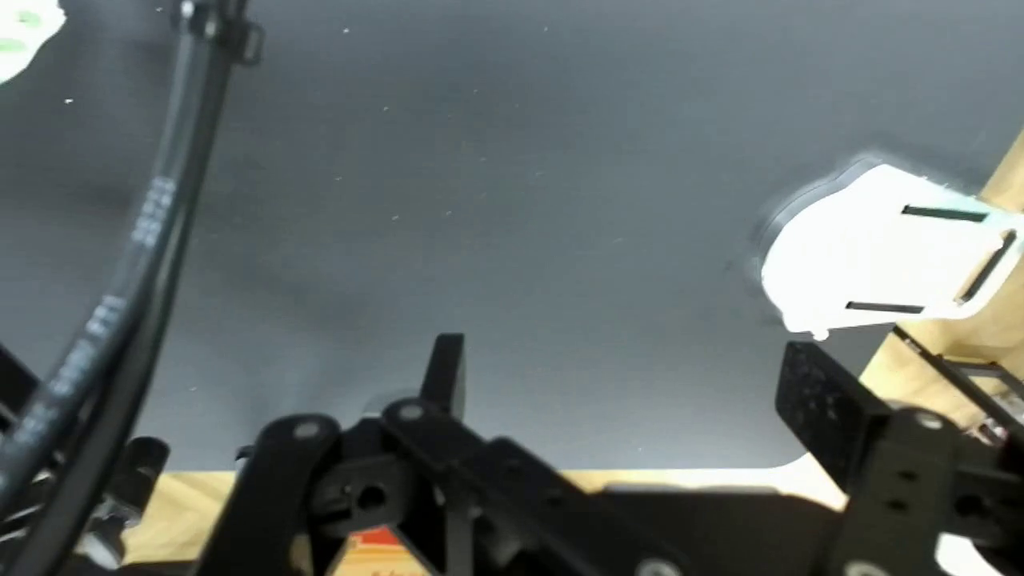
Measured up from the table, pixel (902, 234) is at 39 mm.
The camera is 465 mm above the table.
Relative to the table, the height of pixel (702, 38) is 0 mm.
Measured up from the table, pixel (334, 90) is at 0 mm.
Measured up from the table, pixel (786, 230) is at 22 mm.
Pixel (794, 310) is 35 mm above the table.
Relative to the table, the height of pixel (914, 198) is 37 mm.
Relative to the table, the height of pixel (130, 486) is 215 mm.
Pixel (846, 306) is 39 mm above the table.
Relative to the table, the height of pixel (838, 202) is 28 mm.
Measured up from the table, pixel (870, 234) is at 36 mm.
